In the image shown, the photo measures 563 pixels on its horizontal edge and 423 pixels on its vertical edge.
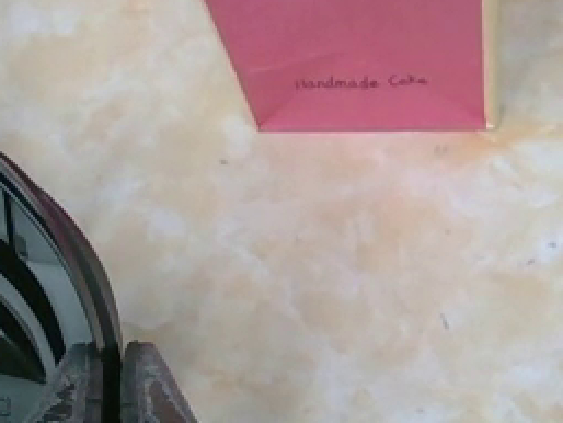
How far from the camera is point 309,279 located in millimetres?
431

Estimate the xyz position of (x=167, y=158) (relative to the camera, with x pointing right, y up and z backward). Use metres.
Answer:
(-0.058, 0.026, -0.471)

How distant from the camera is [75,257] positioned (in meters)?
0.146

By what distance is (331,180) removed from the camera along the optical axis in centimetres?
45.2

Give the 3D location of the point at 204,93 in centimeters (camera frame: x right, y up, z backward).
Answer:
(-4.1, 6.0, -48.6)

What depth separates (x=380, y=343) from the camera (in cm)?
41.4

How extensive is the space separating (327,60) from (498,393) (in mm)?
154

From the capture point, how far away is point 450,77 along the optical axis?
417 millimetres

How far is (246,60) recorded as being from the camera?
41.5 centimetres

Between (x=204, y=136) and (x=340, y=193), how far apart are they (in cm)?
7.6

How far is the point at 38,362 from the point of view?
0.158m

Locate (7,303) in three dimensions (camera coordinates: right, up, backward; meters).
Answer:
(-0.047, -0.016, -0.158)

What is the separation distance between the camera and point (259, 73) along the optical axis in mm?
423

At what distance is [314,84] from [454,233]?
0.090m

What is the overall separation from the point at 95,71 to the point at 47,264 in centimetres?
36.4

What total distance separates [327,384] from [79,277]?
277 millimetres

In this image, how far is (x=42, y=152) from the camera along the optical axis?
1.590 ft

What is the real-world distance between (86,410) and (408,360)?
0.311 m
